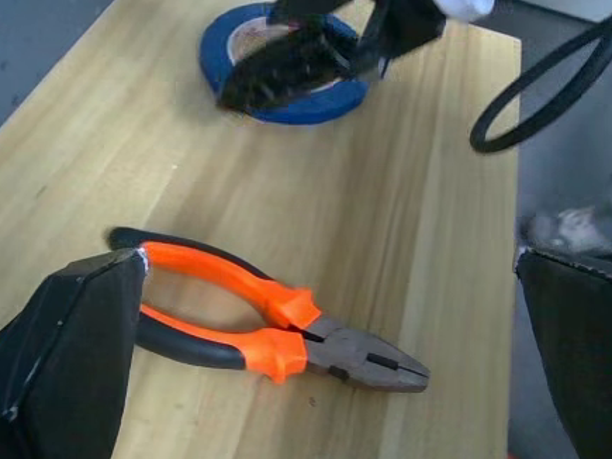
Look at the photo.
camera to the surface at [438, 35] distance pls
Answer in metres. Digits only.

0.221

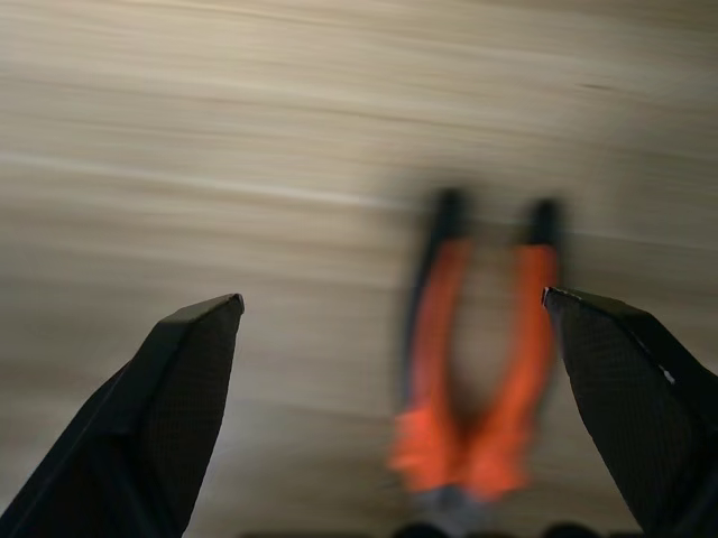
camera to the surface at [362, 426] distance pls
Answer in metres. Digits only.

0.163

